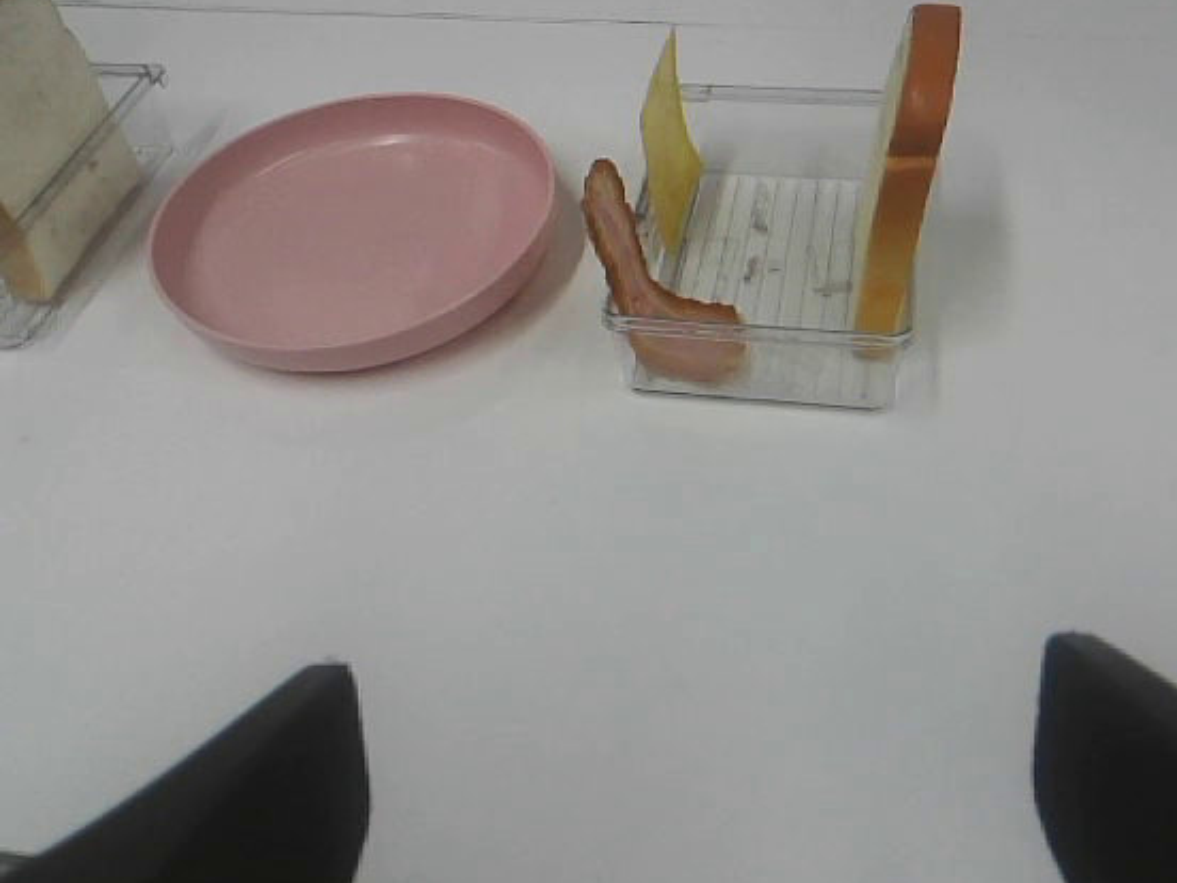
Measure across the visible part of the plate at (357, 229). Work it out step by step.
Actual size ≈ 19.9 cm
Edges: (157, 283), (554, 184)
Apparent size = √((554 - 157)² + (283 - 184)²) = 409 px
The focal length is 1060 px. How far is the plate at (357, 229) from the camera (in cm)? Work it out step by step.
Depth = focal length × actual size / apparent size = 1060 × 19.9 / 409 = 51.6 cm
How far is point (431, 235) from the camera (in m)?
0.57
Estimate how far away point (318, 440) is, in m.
0.48
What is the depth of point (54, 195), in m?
0.54
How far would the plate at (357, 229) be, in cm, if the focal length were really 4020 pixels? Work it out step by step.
Depth = focal length × actual size / apparent size = 4020 × 19.9 / 409 = 195.6 cm
